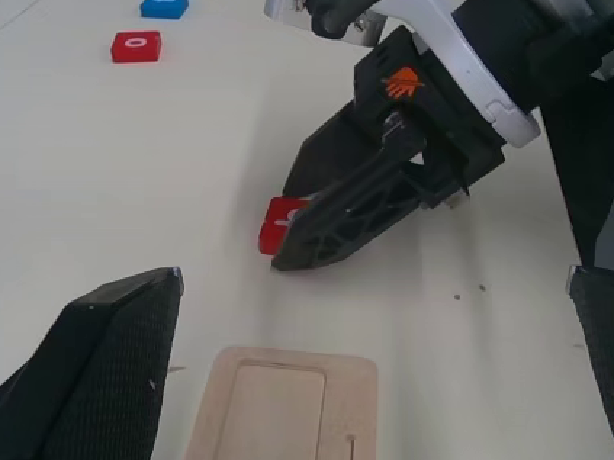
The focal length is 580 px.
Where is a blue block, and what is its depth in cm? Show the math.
Location: (160, 5)
Edge pixels: (141, 5), (187, 5)
Span in pixels = 187 - 141 = 46 px
Real span ≈ 3.9 cm
Distance from the camera = focal length × real span / span in pixels = 580 × 3.9 / 46 = 49.2 cm
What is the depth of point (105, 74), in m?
0.403
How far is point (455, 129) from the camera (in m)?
0.206
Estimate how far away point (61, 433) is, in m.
0.060
